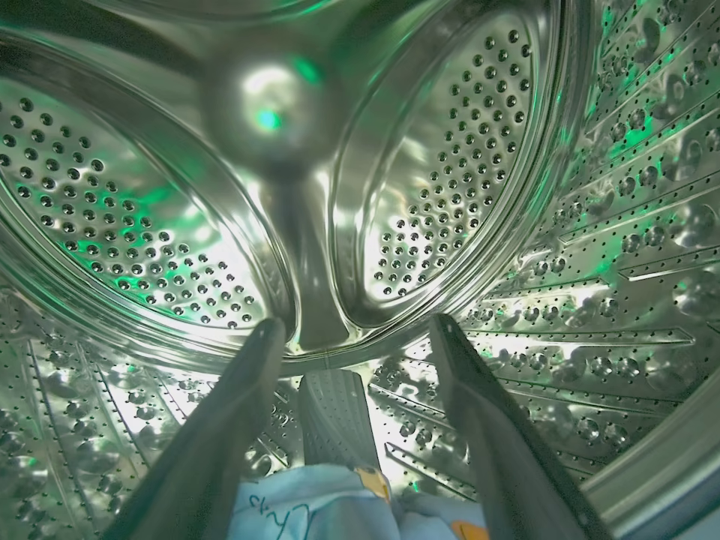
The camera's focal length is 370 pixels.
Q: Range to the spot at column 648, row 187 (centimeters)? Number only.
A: 26.0
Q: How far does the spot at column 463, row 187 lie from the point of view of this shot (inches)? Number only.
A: 14.5
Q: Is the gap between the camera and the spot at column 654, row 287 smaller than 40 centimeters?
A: Yes.
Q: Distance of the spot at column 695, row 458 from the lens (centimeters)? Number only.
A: 12.0
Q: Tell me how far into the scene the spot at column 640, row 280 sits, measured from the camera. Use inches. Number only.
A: 10.1
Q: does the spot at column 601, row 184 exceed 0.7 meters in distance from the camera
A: No.
